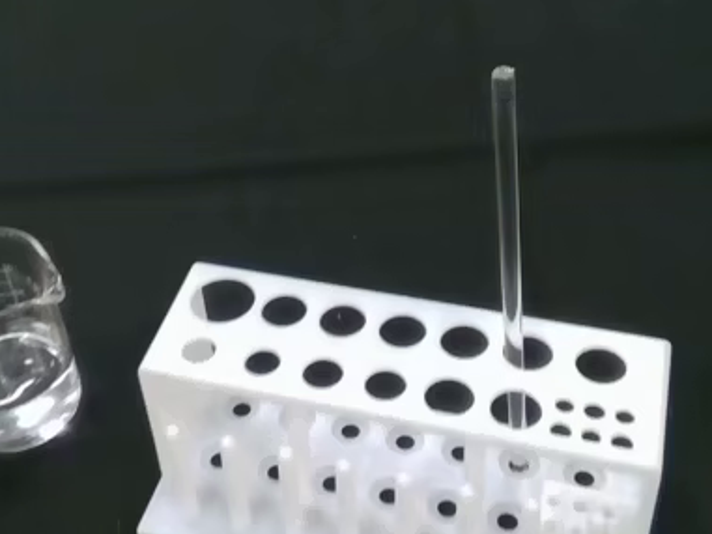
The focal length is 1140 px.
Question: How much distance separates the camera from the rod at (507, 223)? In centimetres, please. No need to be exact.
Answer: 44 cm

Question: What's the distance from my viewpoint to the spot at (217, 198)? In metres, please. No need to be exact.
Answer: 0.73 m

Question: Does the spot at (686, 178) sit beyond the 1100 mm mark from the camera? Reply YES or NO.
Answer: NO

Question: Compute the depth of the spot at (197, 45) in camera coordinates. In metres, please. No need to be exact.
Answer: 0.86 m

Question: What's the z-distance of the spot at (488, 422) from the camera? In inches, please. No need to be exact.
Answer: 19 in

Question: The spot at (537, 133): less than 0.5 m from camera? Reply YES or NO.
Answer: NO

